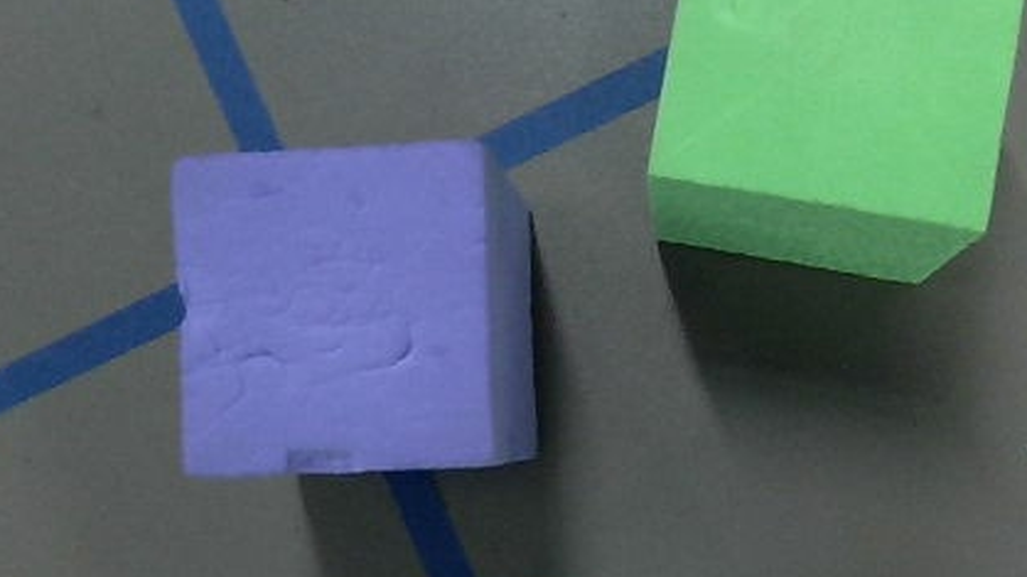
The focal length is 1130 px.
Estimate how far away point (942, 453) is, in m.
0.254
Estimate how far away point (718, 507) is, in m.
0.258
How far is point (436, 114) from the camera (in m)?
0.267
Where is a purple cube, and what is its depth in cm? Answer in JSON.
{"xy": [352, 283], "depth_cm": 20.8}
